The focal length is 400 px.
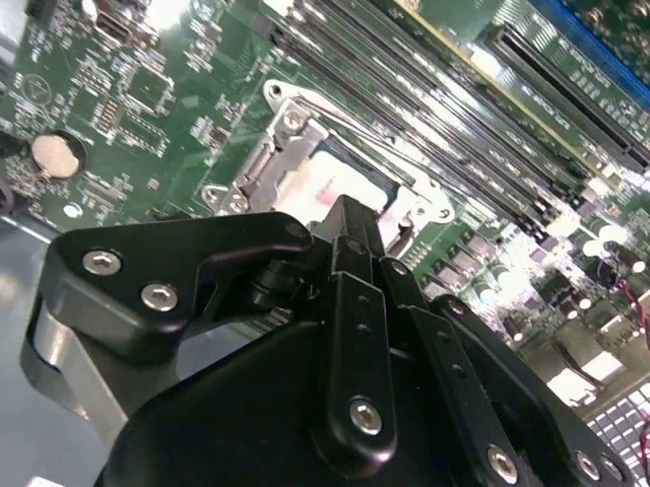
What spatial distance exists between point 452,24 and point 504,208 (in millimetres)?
83

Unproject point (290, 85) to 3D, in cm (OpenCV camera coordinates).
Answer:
(-1.4, -6.5, 16.7)

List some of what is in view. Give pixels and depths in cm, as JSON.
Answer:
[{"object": "cpu", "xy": [325, 189], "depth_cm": 18.0}]

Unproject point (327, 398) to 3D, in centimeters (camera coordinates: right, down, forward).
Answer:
(0.1, 2.6, 6.5)

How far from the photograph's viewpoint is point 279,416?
6.5 cm

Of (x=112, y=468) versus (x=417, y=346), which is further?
(x=417, y=346)

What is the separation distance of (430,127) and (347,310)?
11.4 centimetres

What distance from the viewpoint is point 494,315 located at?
0.217m

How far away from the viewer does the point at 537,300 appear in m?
0.212

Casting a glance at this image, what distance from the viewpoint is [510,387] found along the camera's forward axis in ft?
0.324

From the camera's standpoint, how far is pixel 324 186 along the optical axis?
0.589 feet

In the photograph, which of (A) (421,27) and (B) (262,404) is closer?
(B) (262,404)

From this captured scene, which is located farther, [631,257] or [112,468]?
[631,257]

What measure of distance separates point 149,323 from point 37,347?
2.8 centimetres

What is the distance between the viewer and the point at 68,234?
74 mm

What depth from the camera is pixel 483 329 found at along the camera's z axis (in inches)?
4.53

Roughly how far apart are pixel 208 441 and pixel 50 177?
0.586 feet

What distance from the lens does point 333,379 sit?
0.225 ft
